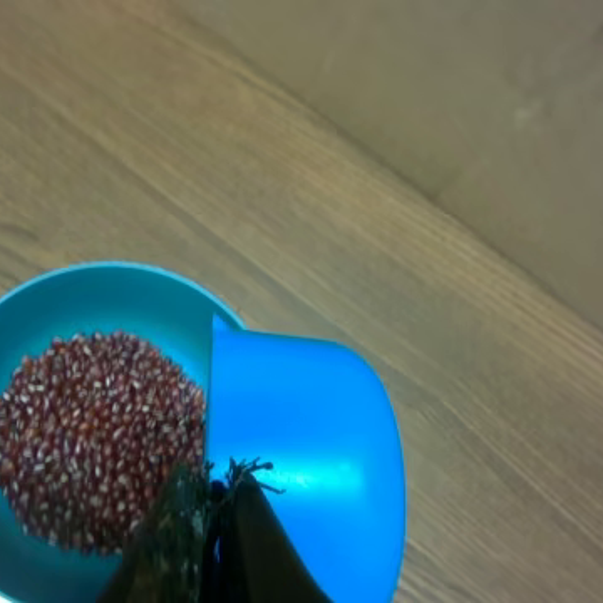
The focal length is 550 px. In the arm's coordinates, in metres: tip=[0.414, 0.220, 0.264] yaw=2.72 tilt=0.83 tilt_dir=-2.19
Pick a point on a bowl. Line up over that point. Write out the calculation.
Bowl: pixel (104, 295)
Going straight down, the gripper lands at: (140, 509)
Gap right in the image ≈ -0.029 m
Gap up in the image ≈ 0.112 m
Image right, in the arm's axes = (cos(yaw), sin(yaw)) = (cos(2.72), sin(2.72)) = (-0.912, 0.409)
Image up, in the arm's axes = (-sin(yaw), cos(yaw)) = (-0.409, -0.912)
Move = gap right × image right + gap up × image up = -0.029 × (-0.912, 0.409) + 0.112 × (-0.409, -0.912) = (-0.019, -0.114) m
Goal = tip + move = (0.414, 0.220) + (-0.019, -0.114) = (0.395, 0.106) m
Length of the move = √((-0.019)² + (-0.114)²) = 0.116 m
Lined up to begin with (within 0.02 m)? 0.116 ≥ 0.02, so no
